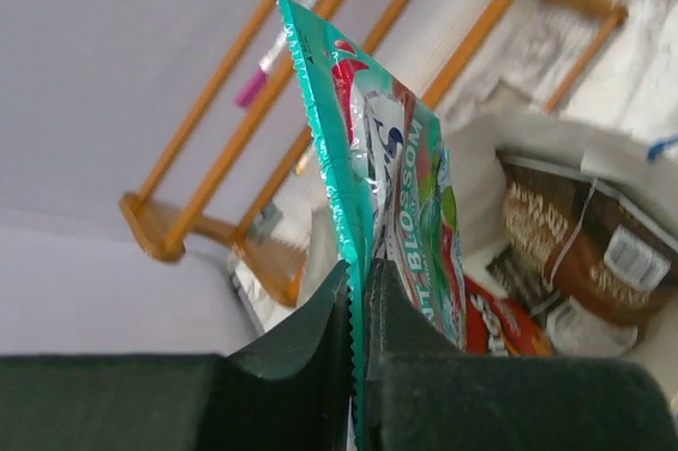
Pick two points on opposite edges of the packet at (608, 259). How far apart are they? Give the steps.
True size ≈ 15.5 cm
Edge pixels: (507, 177), (664, 305)
Size in the image = √((664 − 507)² + (305 − 177)²) = 203 px
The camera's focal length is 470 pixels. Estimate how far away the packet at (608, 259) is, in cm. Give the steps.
Depth = focal length × true size / size in the image = 470 × 15.5 / 203 = 35.9 cm
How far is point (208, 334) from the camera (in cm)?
68.6
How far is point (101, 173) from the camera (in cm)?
61.9
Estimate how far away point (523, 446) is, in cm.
2.9
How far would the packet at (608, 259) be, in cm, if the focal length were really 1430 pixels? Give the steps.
Depth = focal length × true size / size in the image = 1430 × 15.5 / 203 = 109.2 cm
